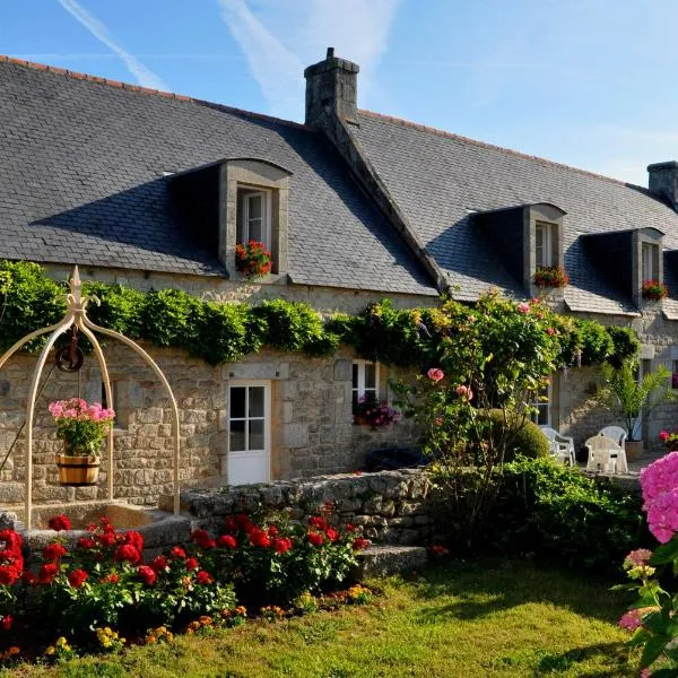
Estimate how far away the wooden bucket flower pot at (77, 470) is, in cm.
762.1
